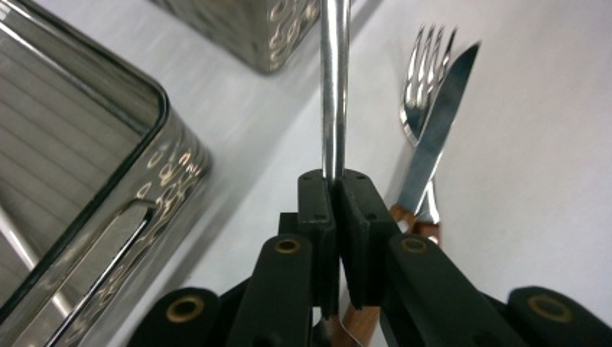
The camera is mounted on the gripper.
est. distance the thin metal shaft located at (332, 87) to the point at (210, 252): 11.4 centimetres
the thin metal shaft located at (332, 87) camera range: 8.5 centimetres
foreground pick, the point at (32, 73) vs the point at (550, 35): the point at (32, 73)
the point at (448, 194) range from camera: 17.4 centimetres
